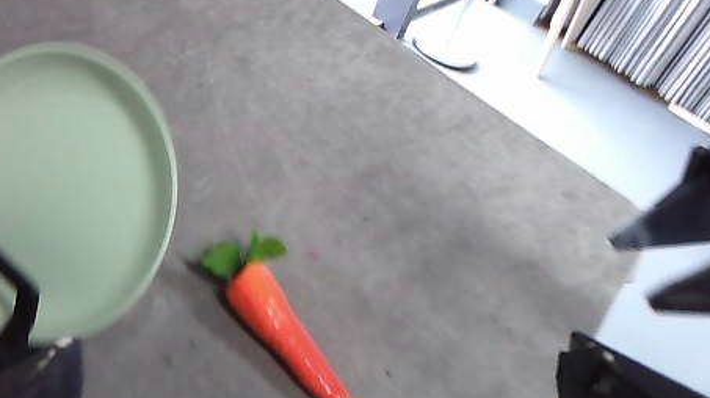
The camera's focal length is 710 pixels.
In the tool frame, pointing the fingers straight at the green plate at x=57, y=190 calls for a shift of 0.195m left and 0.093m down.
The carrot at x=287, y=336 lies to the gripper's left.
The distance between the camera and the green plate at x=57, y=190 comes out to 0.519m.
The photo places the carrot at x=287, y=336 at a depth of 0.549m.
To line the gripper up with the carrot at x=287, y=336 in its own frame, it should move 0.029m left and 0.208m down.
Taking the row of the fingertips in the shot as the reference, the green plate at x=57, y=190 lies above it.
